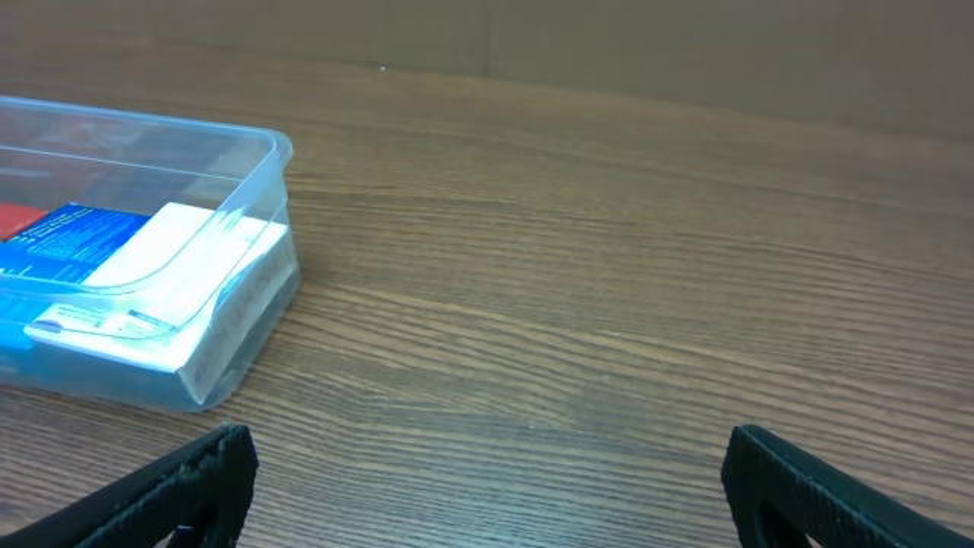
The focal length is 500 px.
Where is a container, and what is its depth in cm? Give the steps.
Location: (96, 248)
Endpoints: (123, 400), (159, 116)
Apparent size = √((159 - 123)² + (400 - 116)²) = 286 px
Real size ≈ 15.8 cm
Depth = focal length · real size / apparent size = 500 · 15.8 / 286 = 27.6 cm
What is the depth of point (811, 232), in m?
0.394
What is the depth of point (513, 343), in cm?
29.7
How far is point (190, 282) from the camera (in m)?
0.232
